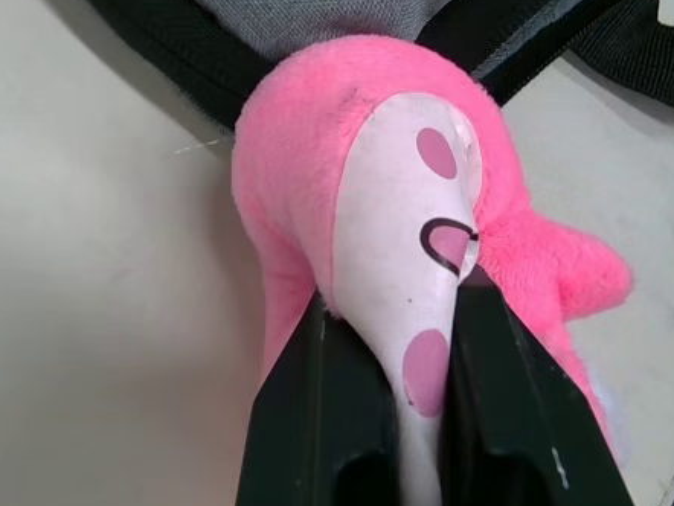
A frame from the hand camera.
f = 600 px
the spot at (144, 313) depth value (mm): 114
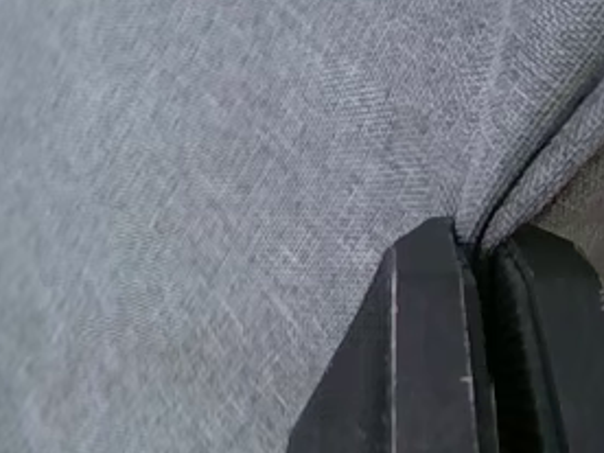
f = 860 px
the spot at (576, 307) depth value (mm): 73
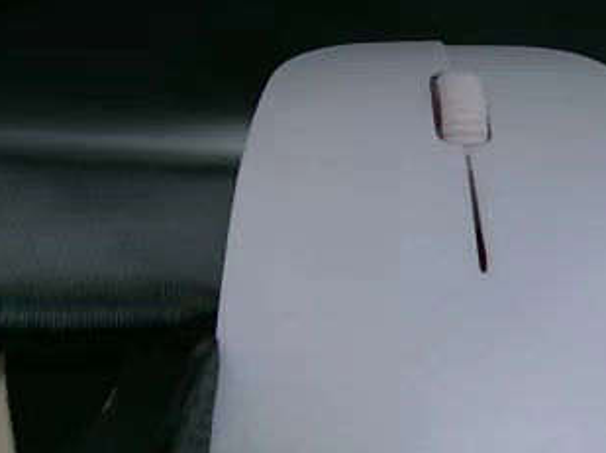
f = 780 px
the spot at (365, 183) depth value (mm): 96
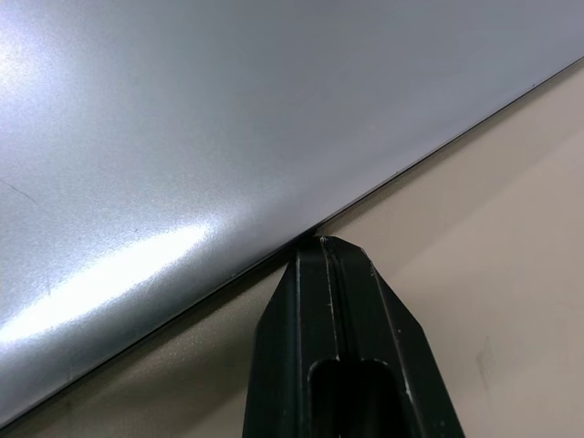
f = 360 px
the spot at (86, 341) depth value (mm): 74
